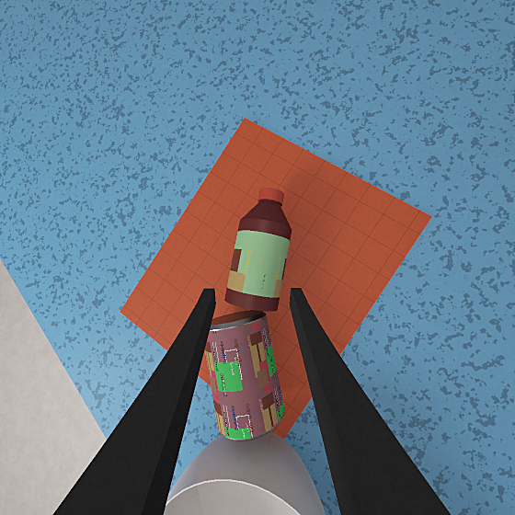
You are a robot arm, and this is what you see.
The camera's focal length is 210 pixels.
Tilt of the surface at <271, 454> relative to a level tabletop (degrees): 81
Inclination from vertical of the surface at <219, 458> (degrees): 4
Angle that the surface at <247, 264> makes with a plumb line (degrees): 78
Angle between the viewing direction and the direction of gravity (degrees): 10
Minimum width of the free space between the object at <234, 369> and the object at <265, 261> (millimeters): 5
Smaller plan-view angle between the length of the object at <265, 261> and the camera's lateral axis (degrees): 79
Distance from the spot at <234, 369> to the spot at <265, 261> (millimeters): 108
